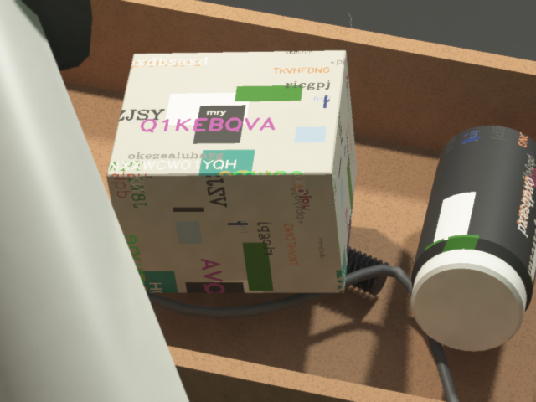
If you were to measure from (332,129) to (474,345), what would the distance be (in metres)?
0.13

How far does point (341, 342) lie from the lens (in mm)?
1220

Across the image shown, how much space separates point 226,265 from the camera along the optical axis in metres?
1.18

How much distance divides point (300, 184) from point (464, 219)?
9.3cm

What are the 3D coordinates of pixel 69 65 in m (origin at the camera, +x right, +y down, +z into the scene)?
(-0.061, -0.041, 0.702)

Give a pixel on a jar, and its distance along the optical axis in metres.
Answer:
(478, 240), 1.160 metres

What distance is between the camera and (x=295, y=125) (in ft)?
3.81

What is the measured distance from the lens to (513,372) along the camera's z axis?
3.968 feet

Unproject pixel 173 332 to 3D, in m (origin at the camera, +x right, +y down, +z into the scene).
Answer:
(-0.050, 0.070, 1.221)

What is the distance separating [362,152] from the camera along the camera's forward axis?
4.326ft

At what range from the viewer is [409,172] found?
1.31 m

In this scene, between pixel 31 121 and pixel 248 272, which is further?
pixel 248 272

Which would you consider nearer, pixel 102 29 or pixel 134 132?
pixel 134 132

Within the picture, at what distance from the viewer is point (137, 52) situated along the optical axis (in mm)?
1320

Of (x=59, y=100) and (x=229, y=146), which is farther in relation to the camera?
(x=229, y=146)

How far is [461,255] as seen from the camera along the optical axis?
1.15 m

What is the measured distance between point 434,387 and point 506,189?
0.360 feet

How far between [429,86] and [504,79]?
44 mm
